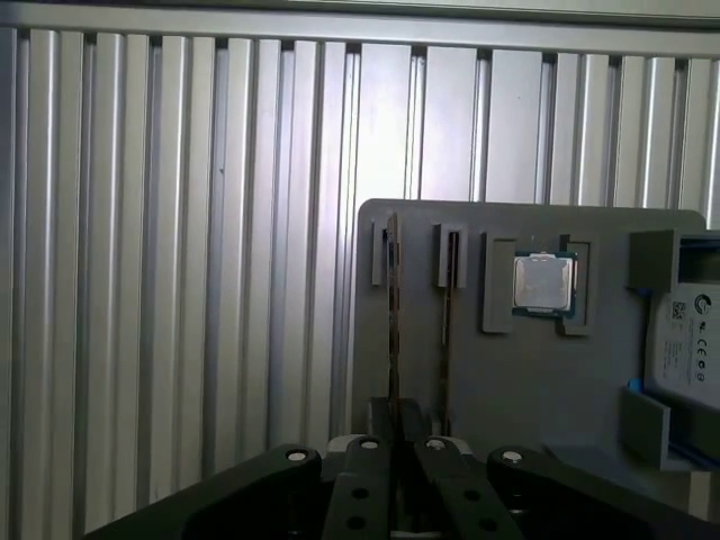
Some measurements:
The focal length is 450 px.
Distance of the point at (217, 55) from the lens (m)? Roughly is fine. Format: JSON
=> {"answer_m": 0.27}
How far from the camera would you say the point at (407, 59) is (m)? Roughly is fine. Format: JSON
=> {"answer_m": 0.26}
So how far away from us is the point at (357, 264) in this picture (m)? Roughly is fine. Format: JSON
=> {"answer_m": 0.26}
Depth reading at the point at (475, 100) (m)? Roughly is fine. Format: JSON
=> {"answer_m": 0.26}
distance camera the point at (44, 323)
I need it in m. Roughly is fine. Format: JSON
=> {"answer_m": 0.27}
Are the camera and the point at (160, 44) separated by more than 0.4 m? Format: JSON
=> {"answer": false}
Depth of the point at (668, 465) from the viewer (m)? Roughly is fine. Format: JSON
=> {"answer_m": 0.23}
